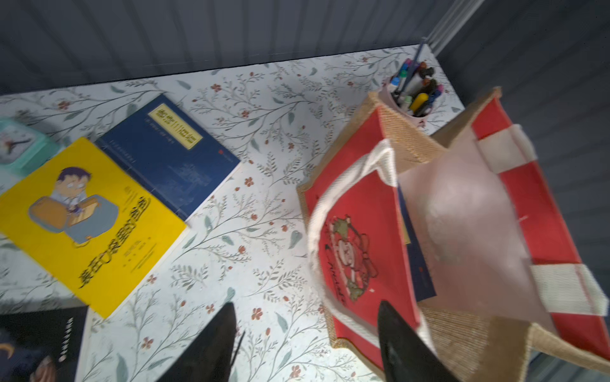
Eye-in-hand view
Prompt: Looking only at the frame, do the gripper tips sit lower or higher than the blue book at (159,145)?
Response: The gripper tips are lower in the frame.

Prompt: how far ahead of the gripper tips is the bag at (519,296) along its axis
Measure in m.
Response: For the fingertips to be even with the bag at (519,296), the arm must advance 0.080 m.

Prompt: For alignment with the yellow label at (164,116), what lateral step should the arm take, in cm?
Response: The lateral move that lines the hand up with the yellow label at (164,116) is 24.6 cm left.

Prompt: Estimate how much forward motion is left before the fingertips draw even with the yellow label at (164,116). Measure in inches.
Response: The yellow label at (164,116) lies ahead of the gripper tips, along the gripper axis, by 12.9 in.

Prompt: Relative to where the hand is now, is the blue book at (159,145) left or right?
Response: Aligning the TCP with the blue book at (159,145) requires a shift to the left.

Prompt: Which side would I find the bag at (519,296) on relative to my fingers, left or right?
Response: Relative to my fingers, the bag at (519,296) is on my right.

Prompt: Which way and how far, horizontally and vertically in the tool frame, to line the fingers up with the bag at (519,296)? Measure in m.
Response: The alignment correction needed for the bag at (519,296) in the gripper's own frame is 0.211 m right and 0.093 m down.

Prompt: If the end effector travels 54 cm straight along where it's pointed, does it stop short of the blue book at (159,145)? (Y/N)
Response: N.

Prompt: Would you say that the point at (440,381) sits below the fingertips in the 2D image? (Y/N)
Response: Y.

